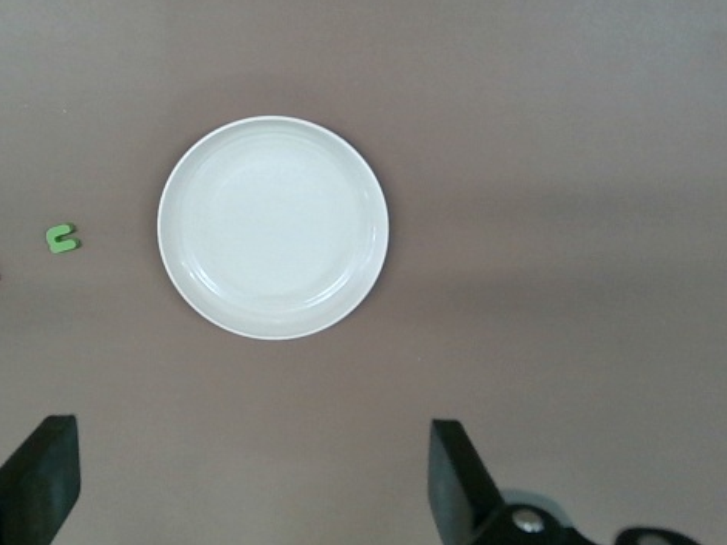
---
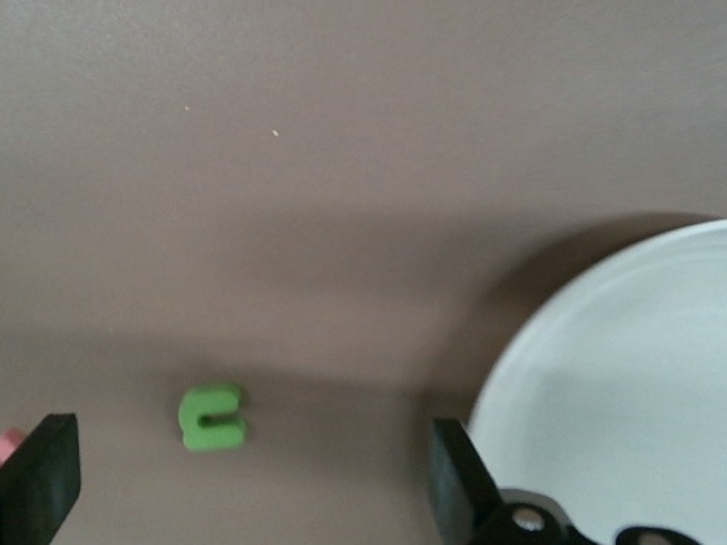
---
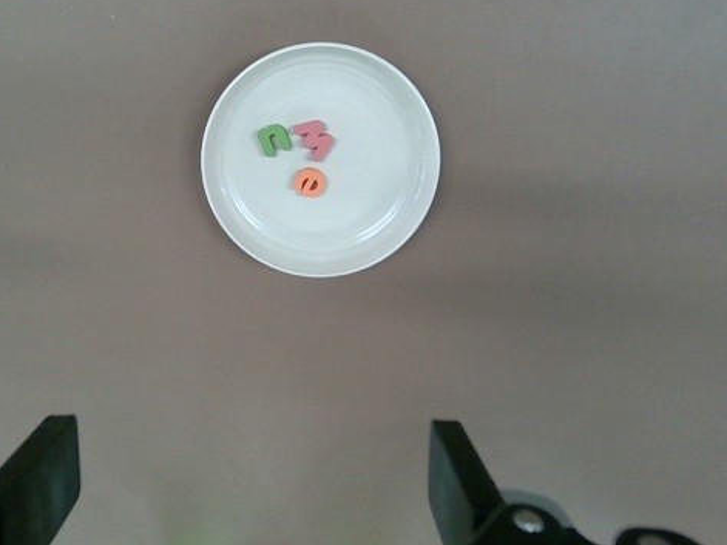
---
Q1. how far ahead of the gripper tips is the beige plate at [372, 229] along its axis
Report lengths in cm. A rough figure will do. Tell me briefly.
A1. Approximately 36 centimetres.

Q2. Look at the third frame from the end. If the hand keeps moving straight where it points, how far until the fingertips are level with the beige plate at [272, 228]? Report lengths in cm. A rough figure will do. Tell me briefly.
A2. Around 37 centimetres to go.

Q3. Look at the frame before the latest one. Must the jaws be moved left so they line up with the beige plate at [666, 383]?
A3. No.

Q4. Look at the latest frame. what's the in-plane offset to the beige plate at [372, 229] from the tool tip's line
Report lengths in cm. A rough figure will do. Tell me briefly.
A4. Just 8 centimetres right and 1 centimetre up.

